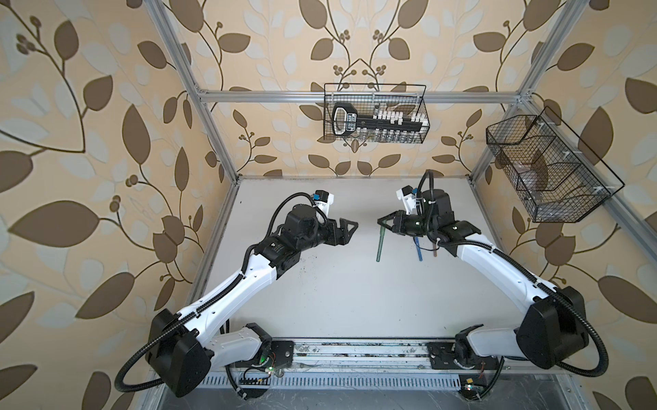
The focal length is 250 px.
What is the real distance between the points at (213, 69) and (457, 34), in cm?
81.7
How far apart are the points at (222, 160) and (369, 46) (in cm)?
78.6
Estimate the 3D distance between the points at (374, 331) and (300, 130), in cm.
80.1
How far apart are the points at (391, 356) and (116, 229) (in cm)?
82.3
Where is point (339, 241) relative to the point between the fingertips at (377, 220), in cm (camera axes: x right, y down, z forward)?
-12.2, 4.7, -13.5
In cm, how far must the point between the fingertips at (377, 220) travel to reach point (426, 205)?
20.0
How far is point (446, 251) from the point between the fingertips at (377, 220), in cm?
24.6
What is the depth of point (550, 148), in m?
0.776
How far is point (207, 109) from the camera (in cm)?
98.3
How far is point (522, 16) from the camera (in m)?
0.756
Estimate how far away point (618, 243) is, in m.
0.638
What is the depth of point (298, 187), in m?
1.204
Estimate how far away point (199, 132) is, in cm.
99.7
